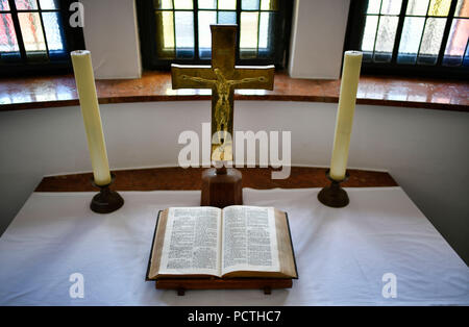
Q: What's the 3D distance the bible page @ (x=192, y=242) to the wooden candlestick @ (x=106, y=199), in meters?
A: 0.39
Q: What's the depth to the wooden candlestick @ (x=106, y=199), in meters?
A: 1.82
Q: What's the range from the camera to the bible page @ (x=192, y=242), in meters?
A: 1.59
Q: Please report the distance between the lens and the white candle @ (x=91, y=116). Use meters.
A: 1.70
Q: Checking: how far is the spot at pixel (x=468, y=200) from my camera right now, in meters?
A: 2.20
